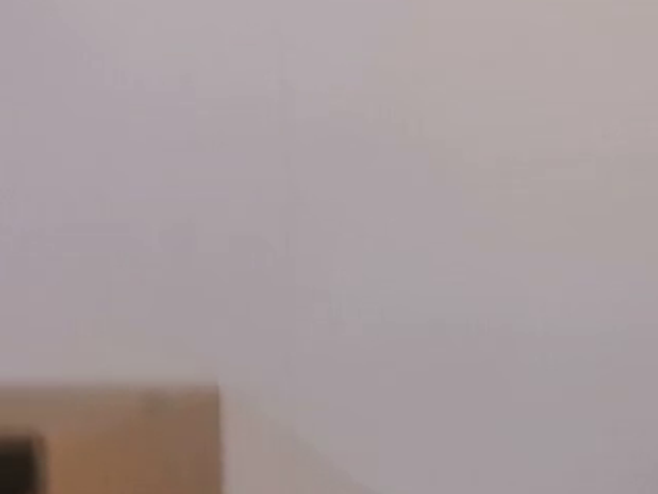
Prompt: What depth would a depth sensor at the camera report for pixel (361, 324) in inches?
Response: 27.3 in

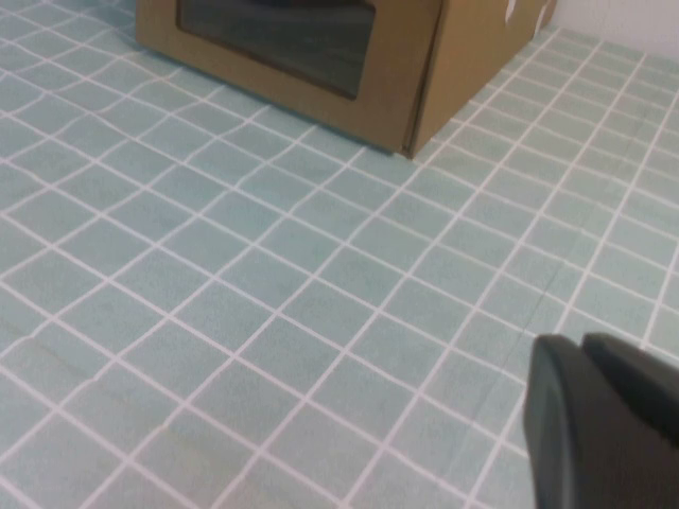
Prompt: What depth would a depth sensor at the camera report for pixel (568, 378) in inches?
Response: 3.5 in

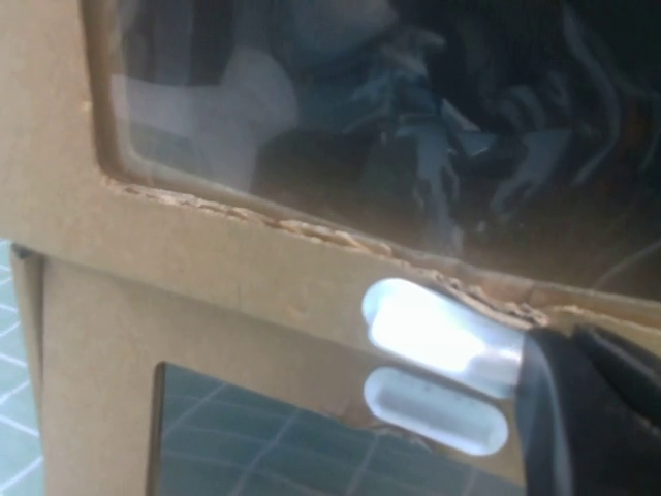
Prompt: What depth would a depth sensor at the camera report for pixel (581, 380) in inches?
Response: 3.2 in

